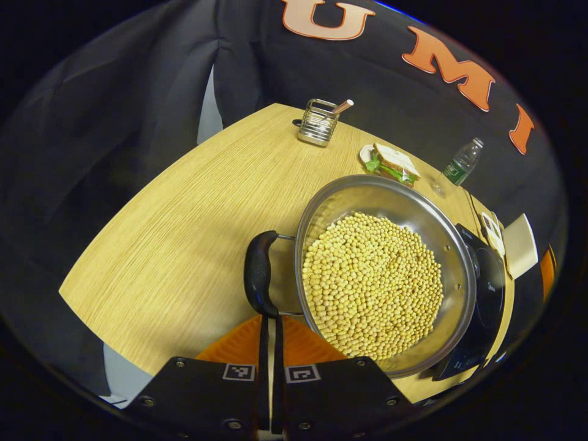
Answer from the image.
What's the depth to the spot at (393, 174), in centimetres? approximately 33.6 cm
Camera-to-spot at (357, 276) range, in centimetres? approximately 20.3 cm
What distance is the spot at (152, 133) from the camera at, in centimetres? approximately 42.4 cm
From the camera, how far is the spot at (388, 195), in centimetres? approximately 24.4 cm
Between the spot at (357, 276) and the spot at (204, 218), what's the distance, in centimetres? approximately 18.6 cm
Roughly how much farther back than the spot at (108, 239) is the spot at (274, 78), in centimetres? approximately 38.1 cm
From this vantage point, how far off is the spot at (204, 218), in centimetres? approximately 19.8 cm
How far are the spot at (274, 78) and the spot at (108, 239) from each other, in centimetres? approximately 73.5 cm
